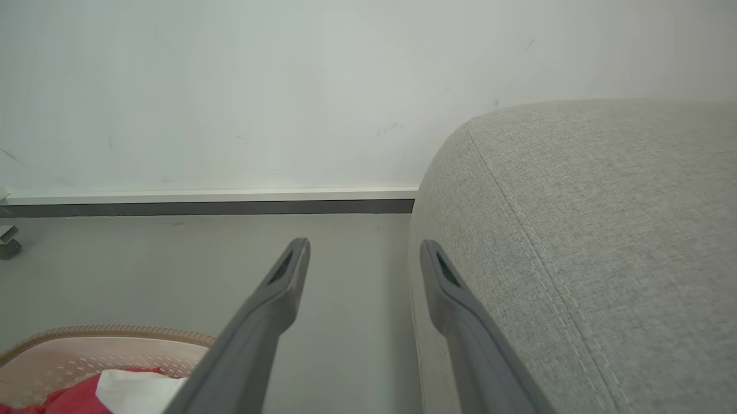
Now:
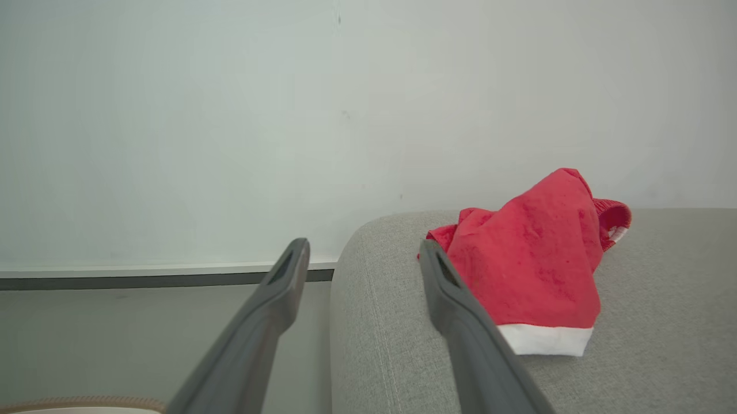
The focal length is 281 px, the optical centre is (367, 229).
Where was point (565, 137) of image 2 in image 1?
out of view
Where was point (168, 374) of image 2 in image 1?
[230, 303]
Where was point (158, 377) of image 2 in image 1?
[220, 306]
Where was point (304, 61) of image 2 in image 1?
out of view
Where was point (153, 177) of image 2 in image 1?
[196, 83]
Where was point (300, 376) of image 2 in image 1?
[368, 315]
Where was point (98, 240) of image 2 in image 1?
[151, 162]
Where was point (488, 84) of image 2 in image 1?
out of view
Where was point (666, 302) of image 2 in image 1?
out of view
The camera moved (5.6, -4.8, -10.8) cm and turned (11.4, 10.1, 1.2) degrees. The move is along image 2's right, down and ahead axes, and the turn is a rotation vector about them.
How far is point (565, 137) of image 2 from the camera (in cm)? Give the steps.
Same point in image 1: out of view, so can't triangulate
Estimated depth: about 63.8 cm
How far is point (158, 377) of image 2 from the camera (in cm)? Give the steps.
Same point in image 1: (220, 306)
Lens distortion: too large to triangulate
Estimated depth: about 52.4 cm
